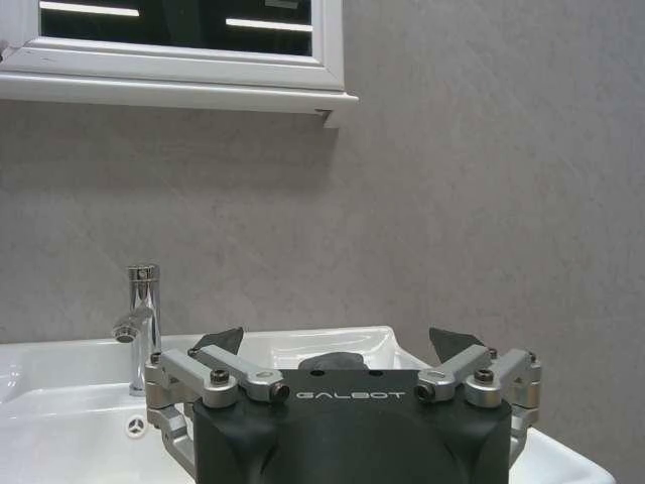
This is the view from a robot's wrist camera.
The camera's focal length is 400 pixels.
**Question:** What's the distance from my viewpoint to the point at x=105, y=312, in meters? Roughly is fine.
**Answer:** 0.64 meters

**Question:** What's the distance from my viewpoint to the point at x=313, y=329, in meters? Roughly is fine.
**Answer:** 0.70 meters

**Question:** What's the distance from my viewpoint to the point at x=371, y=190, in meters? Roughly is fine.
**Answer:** 0.73 meters

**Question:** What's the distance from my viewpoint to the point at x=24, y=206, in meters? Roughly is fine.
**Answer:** 0.62 meters

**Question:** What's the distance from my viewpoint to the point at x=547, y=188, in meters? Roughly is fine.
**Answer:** 0.79 meters

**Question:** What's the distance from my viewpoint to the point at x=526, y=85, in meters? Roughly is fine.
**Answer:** 0.80 meters

